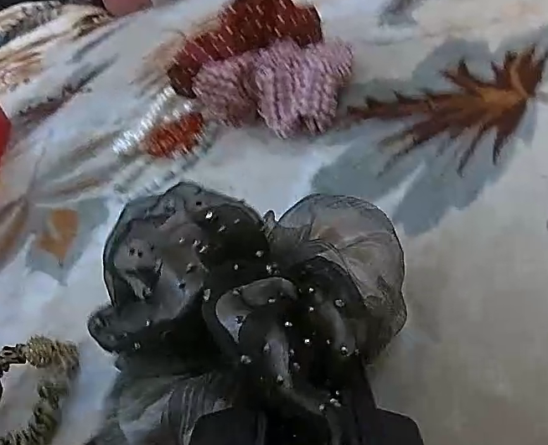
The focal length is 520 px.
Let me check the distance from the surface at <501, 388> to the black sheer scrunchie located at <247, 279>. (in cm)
7.4 centimeters
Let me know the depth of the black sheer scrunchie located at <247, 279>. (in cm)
12.1 centimeters
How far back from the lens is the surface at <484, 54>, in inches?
9.7 inches
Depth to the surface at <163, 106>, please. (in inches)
12.8 inches
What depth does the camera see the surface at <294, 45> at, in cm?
26.8 centimeters
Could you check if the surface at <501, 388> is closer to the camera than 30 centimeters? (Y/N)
Y
